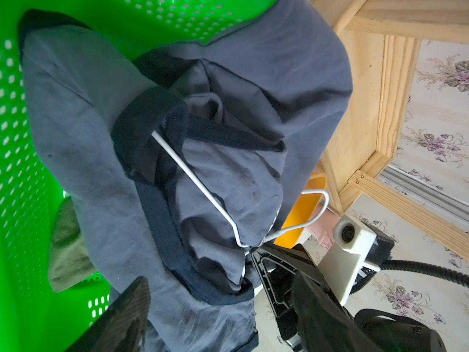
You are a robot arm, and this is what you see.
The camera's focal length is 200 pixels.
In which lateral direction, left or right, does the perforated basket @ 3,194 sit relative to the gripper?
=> Pretty sure it's left.
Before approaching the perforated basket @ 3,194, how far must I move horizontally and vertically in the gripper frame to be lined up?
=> The gripper should go 11.1 cm to the left and 3.4 cm up.
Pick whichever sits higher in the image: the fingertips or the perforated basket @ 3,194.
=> In the image, the perforated basket @ 3,194 appears higher than the fingertips.
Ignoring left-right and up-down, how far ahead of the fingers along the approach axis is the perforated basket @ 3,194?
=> Something like 2.2 cm.
